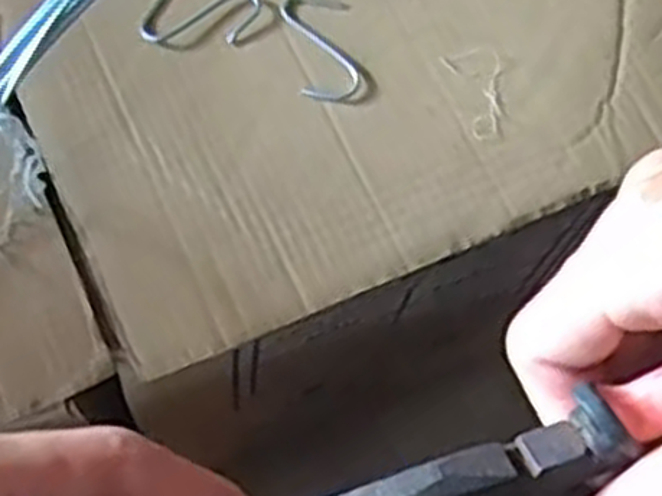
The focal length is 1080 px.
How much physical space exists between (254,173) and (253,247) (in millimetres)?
41

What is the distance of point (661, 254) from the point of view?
21.6 cm

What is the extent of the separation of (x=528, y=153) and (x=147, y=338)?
0.717 ft

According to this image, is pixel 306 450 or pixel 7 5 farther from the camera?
pixel 306 450

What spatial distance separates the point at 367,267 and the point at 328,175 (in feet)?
0.179

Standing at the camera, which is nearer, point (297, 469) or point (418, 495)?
point (418, 495)

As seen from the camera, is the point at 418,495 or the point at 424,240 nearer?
the point at 418,495

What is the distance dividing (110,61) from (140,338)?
154mm

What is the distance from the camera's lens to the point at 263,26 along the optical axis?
0.590 metres

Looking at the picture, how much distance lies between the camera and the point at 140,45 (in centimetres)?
57.7

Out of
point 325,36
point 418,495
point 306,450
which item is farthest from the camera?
point 306,450

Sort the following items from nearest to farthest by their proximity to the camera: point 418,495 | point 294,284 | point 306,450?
point 418,495 → point 294,284 → point 306,450

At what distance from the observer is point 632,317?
0.730ft

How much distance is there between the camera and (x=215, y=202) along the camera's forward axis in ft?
1.799

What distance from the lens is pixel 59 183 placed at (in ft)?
1.796

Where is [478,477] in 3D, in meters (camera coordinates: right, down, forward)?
(0.031, 0.048, 0.227)

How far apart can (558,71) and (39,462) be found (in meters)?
0.437

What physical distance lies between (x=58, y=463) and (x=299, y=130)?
36.7 centimetres

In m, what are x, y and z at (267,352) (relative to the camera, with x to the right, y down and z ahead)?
(-0.041, 0.067, 0.693)

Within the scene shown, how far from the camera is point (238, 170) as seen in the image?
55.5 cm

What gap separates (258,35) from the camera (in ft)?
1.928

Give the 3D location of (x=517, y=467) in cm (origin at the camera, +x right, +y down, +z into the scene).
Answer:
(4.0, 4.7, 23.3)

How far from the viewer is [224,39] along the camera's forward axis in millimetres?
583
